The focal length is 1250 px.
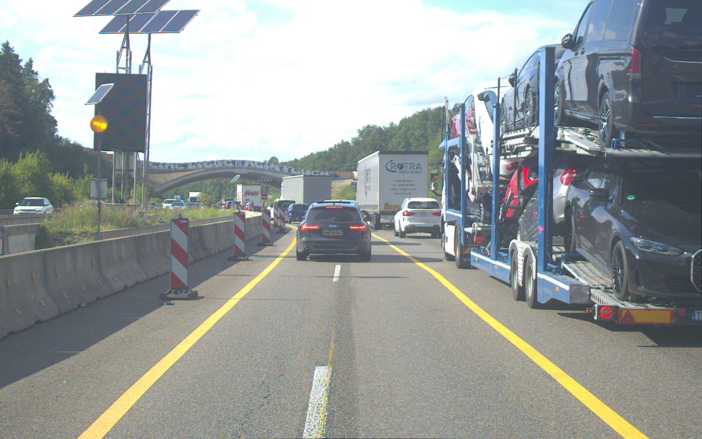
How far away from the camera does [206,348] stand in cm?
1268

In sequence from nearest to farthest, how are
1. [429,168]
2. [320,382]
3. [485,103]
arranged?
[320,382] → [485,103] → [429,168]

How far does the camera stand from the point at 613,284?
48.0ft

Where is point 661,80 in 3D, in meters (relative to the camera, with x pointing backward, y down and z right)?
(-13.02, -1.39, 3.25)

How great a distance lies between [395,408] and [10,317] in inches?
226

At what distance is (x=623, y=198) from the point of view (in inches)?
550

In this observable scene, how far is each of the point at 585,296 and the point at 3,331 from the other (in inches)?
250

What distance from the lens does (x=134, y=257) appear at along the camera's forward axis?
21.2m

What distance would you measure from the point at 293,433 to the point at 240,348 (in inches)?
183

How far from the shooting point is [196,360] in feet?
38.2

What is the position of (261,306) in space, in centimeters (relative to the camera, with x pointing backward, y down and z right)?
(-1771, 128, -123)

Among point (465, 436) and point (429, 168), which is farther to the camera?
point (429, 168)

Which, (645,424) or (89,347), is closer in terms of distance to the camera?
(645,424)

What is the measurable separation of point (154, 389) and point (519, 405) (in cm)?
289

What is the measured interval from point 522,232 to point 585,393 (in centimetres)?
1259

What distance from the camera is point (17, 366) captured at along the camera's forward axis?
36.8 feet

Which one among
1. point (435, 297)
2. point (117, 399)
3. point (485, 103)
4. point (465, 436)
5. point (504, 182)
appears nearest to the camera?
point (465, 436)

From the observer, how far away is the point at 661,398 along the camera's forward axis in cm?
967

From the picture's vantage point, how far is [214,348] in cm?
1268

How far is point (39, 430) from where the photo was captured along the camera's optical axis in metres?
8.10

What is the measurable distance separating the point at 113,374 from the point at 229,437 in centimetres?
304

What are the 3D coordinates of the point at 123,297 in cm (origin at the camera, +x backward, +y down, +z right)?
(-1872, 123, -337)

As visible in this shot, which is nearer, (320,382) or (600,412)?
(600,412)
